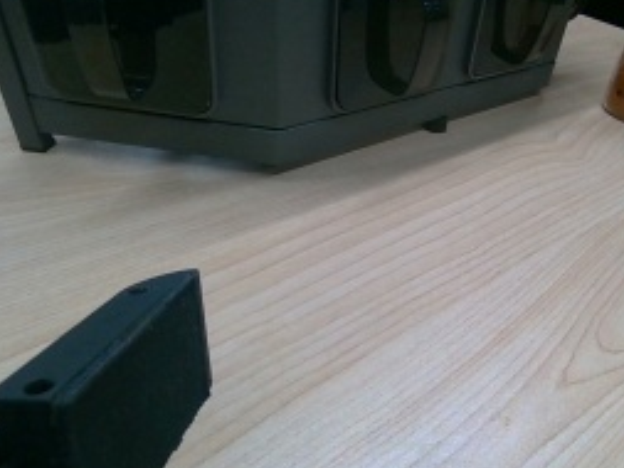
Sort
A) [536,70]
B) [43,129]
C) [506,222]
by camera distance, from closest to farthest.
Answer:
[506,222], [43,129], [536,70]

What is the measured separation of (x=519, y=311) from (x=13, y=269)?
211mm

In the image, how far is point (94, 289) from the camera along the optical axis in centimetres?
22.8

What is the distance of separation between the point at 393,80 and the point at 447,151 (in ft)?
0.226

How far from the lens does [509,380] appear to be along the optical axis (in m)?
0.192

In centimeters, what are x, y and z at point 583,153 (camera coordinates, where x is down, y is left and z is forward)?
(-5.7, -18.9, 35.3)

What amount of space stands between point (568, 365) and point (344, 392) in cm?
9.0

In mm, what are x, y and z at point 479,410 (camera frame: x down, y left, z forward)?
(63, -59, 181)

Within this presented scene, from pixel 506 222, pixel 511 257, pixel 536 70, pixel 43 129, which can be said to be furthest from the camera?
pixel 536 70

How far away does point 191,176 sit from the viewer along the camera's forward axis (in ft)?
0.991

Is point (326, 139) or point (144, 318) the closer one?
point (144, 318)

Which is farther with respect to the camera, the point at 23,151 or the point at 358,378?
the point at 23,151

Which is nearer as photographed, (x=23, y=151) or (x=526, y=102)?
(x=23, y=151)

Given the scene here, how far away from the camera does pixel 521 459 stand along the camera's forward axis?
0.543ft

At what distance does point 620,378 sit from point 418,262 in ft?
0.327

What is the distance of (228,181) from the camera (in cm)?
30.1

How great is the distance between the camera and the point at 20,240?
25.3 centimetres

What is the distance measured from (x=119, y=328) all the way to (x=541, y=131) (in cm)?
36.9

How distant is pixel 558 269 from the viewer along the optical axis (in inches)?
9.71

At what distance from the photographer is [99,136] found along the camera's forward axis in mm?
306

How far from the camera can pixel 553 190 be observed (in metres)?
0.308

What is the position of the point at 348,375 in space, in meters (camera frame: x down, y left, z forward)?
(0.052, -0.014, 0.194)

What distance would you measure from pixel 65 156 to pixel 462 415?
0.250m
